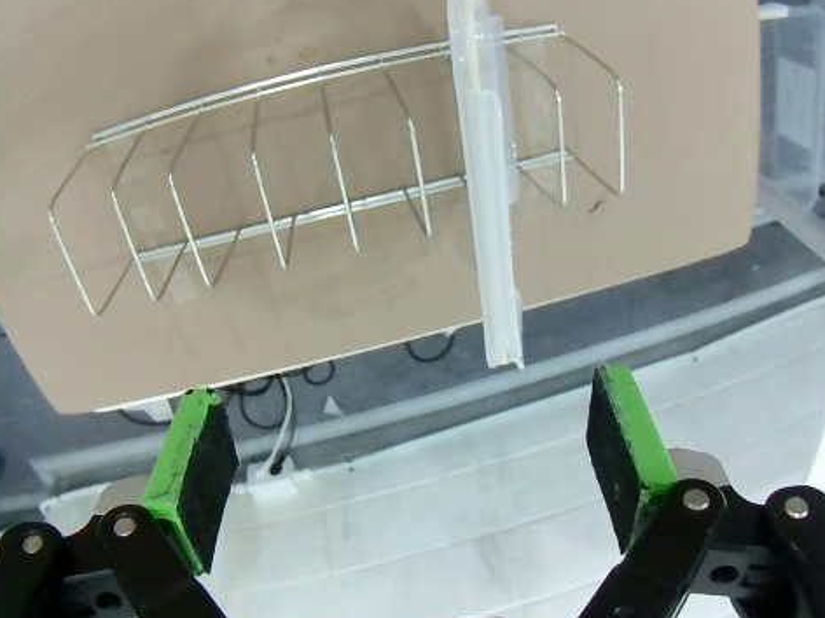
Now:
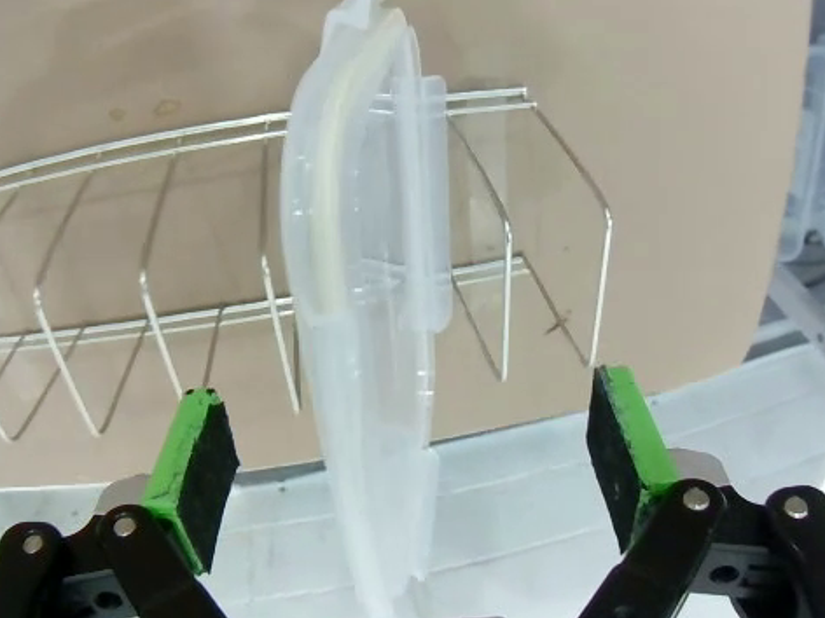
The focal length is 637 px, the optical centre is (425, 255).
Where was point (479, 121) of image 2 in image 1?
[527, 47]
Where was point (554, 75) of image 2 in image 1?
[574, 15]
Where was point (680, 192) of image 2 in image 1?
[676, 96]
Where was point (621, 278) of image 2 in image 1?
[640, 166]
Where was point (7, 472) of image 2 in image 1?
[152, 380]
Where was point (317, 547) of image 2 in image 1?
[388, 518]
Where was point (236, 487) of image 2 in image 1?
[306, 472]
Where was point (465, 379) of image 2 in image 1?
[532, 255]
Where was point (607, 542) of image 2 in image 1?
hidden
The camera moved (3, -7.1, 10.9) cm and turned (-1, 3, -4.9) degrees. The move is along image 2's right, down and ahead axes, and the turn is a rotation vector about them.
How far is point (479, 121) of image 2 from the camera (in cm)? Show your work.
In image 1: (527, 47)
Lens distortion: too large to triangulate
Estimated depth ≈ 27.2 cm
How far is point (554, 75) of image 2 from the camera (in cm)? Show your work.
In image 1: (574, 15)
Lens distortion: too large to triangulate
Estimated depth ≈ 26.6 cm
